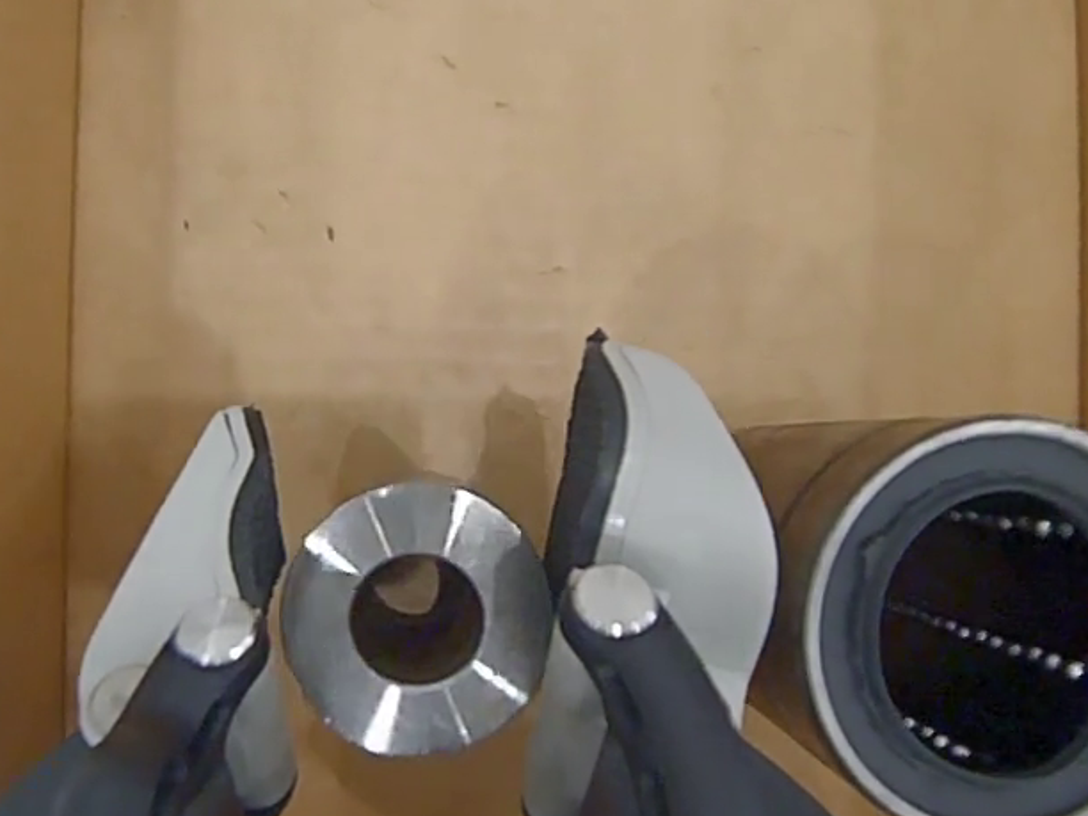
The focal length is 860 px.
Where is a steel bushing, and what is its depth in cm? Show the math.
Location: (479, 559)
Edge pixels: (349, 501), (484, 740)
Apparent size = sqrt((484 - 349)**2 + (740 - 501)**2) = 274 px
True size ~ 3.7 cm
Distance = focal length * true size / apparent size = 860 * 3.7 / 274 = 11.6 cm
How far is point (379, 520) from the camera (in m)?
0.116
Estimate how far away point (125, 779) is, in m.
0.074
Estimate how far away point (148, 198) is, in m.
0.166
